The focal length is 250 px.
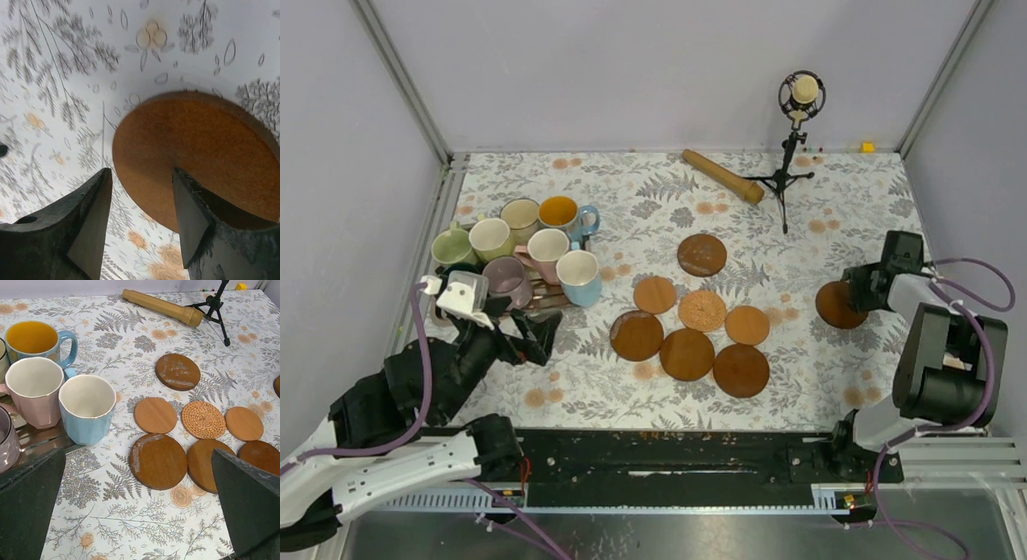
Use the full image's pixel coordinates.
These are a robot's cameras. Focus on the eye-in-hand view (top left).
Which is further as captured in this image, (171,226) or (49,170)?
(49,170)

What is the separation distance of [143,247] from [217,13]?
0.21m

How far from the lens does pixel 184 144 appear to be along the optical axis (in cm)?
14.2

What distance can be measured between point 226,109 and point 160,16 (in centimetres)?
5.5

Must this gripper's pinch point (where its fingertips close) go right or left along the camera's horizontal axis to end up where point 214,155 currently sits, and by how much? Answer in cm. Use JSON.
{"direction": "right", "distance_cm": 3.9}

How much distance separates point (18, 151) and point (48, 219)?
0.712 ft

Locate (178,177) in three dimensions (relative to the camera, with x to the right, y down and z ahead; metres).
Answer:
(0.020, 0.019, 0.128)

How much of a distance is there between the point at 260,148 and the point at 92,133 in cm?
11.9

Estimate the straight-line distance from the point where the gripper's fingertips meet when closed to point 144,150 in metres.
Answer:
0.02

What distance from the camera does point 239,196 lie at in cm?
14.0

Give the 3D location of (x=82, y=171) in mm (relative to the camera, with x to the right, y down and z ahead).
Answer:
(-51, 28, 227)

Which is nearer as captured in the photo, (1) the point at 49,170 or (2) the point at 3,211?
(1) the point at 49,170

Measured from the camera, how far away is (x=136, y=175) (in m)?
0.18

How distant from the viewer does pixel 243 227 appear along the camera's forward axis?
0.07 meters

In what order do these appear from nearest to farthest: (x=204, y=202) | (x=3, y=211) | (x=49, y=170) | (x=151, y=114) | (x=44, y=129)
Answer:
(x=204, y=202)
(x=151, y=114)
(x=44, y=129)
(x=49, y=170)
(x=3, y=211)

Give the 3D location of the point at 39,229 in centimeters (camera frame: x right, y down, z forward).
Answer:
(-2.4, 2.2, 6.1)

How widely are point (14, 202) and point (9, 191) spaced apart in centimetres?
2.3

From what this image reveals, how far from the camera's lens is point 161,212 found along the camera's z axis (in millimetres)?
181

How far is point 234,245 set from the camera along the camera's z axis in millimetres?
48

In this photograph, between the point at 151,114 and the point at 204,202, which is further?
the point at 151,114

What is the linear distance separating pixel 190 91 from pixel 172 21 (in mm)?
36

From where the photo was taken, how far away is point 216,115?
0.406 feet

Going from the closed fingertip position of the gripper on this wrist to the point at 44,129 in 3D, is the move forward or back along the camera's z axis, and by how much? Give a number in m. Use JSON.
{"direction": "forward", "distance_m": 0.073}

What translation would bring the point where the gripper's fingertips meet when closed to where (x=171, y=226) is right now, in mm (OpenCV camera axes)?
(22, 43, 34)

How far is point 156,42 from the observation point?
0.13 m

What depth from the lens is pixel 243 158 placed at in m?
0.13

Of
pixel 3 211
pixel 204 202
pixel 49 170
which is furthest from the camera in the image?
pixel 3 211
